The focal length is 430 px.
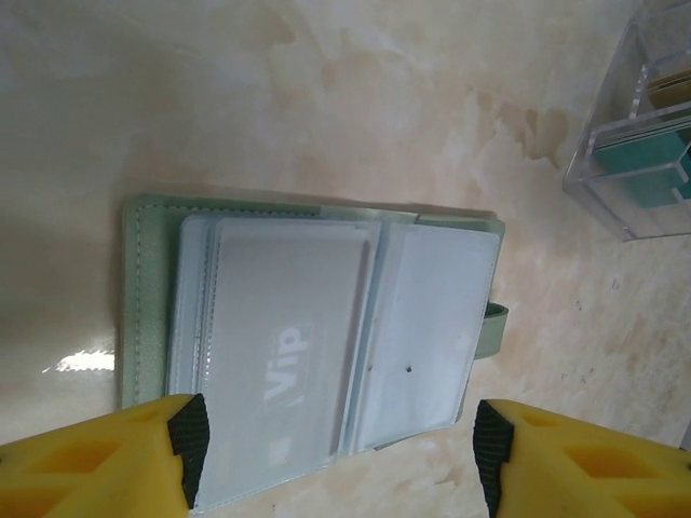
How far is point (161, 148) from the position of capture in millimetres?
109

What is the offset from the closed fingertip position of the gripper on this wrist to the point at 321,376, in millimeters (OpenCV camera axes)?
(-7, 6, 56)

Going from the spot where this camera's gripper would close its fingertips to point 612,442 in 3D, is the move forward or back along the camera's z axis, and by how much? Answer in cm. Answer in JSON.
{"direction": "back", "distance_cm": 2.4}

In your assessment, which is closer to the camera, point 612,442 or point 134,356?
point 612,442

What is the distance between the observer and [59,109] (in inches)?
3.71

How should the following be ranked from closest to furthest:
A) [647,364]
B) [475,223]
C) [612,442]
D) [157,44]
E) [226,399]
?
1. [612,442]
2. [157,44]
3. [226,399]
4. [475,223]
5. [647,364]

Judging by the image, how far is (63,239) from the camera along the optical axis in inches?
3.98

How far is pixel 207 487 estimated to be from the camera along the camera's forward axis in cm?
13.2

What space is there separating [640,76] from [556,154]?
0.064m

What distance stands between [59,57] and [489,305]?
0.189m

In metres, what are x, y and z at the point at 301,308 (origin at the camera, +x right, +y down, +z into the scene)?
(-0.012, 0.015, 0.137)

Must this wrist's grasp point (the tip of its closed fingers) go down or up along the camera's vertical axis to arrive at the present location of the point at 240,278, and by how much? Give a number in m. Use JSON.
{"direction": "up", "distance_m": 0.030}

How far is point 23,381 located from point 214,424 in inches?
2.01

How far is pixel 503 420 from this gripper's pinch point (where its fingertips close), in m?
0.034

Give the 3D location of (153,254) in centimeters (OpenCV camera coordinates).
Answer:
(-4.9, -0.2, 11.4)

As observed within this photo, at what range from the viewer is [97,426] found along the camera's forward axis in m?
0.074

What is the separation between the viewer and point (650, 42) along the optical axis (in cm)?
23.9

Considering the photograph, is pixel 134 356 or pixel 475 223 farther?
pixel 475 223

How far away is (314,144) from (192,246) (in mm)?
50

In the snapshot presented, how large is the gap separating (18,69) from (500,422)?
0.122 meters

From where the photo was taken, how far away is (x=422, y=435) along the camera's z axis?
0.213 m

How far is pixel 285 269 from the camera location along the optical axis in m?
0.131

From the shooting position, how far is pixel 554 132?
0.209 meters

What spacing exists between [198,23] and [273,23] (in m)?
0.021

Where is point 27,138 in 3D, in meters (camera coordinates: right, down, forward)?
(-0.068, -0.027, 0.092)

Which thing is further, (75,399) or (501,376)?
(501,376)

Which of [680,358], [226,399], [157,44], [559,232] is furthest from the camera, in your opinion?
[680,358]
